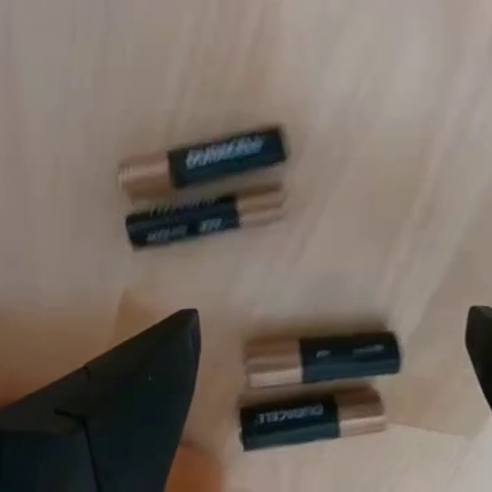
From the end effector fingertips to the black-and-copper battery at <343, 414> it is 0.046 m.
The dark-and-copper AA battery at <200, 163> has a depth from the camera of 0.110 m.
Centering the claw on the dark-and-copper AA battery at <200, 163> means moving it 0.033 m to the left and 0.037 m up.
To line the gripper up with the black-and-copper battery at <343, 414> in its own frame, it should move 0.006 m to the right and 0.042 m down.
